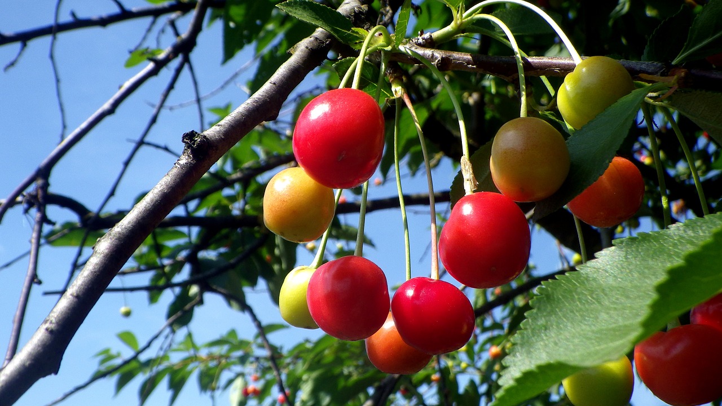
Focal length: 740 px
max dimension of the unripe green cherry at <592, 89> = 1.5 centimetres
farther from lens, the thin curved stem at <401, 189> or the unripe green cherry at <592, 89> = The thin curved stem
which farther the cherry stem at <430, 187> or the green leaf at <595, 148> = The cherry stem
